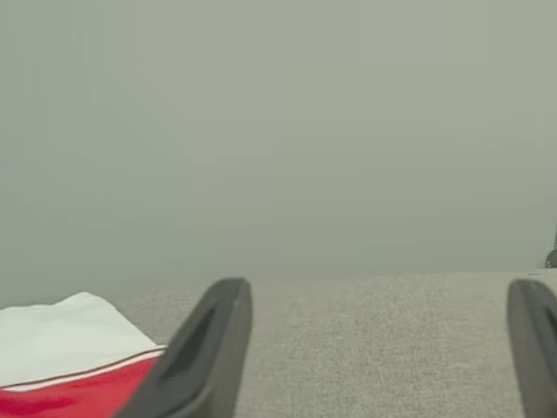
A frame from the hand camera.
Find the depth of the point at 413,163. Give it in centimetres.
70.9 cm
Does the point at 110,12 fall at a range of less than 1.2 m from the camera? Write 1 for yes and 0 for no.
1
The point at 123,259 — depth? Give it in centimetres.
78.6 cm
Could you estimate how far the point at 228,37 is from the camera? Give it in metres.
0.678 m
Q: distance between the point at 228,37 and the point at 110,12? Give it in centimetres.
11.7 cm
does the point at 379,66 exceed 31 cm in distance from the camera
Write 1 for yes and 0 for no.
1
